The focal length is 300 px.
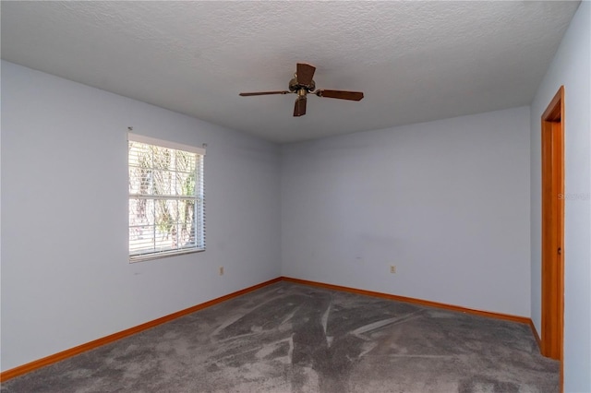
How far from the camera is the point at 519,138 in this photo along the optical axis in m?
3.38

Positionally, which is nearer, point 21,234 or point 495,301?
point 21,234

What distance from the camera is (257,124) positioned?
158 inches

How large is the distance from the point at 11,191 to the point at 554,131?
4421 millimetres

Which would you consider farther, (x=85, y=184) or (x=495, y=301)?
(x=495, y=301)

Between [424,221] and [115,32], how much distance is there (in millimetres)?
3797

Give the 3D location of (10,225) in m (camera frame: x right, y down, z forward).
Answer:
(-2.20, 0.22, 2.31)

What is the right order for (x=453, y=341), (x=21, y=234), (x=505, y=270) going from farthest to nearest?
(x=505, y=270)
(x=453, y=341)
(x=21, y=234)

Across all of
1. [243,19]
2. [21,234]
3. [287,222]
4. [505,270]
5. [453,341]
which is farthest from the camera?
[287,222]

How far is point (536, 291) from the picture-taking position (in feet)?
9.82

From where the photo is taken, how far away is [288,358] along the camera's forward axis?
254cm

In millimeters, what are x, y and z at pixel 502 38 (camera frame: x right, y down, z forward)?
(1371, -1048, 1979)

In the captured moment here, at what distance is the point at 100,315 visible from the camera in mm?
2822

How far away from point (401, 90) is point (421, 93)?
0.24 m

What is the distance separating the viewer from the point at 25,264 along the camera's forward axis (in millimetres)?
2383

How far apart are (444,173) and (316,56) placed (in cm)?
252

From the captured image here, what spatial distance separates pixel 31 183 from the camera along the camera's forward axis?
243 centimetres

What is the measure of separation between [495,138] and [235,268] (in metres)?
3.75

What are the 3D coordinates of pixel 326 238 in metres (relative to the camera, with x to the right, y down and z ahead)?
(0.50, 0.68, 4.82)

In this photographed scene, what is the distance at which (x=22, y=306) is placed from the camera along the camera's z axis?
235cm

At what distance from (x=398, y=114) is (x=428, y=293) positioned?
2.34 metres

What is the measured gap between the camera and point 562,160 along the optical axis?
195 cm

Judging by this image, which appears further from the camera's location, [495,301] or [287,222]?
[287,222]
